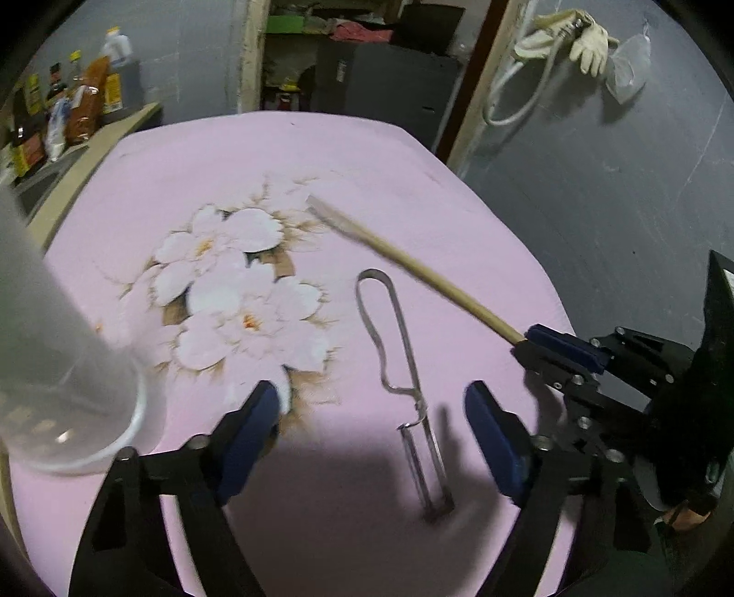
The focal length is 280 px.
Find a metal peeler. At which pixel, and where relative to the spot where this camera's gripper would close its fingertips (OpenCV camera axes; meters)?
(404,367), offset (0.020, -0.003, 0.022)

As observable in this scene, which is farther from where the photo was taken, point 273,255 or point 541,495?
point 273,255

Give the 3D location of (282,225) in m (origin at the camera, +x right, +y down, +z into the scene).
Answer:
(-0.064, -0.062, 0.196)

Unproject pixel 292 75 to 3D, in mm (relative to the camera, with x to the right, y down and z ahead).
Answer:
(-482, -1491, 1286)

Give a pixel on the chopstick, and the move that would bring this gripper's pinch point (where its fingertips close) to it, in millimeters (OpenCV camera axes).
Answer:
(413, 266), offset (31, -64, 61)

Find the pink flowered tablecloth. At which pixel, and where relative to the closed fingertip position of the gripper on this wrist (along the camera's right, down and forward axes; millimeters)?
(413, 183), offset (46, -164, 137)

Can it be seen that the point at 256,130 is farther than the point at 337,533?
Yes

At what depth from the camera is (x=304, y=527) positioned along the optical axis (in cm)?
9.4

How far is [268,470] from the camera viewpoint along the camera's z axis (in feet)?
0.350

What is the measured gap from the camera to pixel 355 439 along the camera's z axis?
125 mm

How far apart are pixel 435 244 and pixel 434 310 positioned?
0.065 meters

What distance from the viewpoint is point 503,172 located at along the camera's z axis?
32.45 inches

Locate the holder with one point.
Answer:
[55, 367]

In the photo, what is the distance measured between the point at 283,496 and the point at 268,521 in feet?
0.049

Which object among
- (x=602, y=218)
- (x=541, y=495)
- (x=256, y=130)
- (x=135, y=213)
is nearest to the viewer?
(x=541, y=495)

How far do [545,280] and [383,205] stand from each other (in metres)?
0.163

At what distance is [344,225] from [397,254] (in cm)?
4.9

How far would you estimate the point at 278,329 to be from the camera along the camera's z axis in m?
0.148

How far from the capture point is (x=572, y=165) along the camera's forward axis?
0.568m

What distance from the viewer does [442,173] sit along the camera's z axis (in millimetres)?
302

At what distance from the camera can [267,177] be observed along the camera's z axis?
0.740ft
